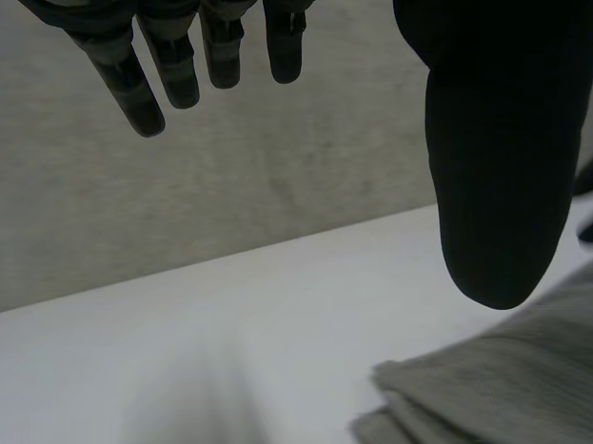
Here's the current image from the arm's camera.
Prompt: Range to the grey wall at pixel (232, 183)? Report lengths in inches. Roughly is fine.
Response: About 27 in from the camera.

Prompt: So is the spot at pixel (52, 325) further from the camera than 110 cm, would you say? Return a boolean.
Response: False

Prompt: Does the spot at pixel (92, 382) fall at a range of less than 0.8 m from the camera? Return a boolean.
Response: True

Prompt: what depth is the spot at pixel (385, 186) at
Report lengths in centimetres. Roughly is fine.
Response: The depth is 79 cm.

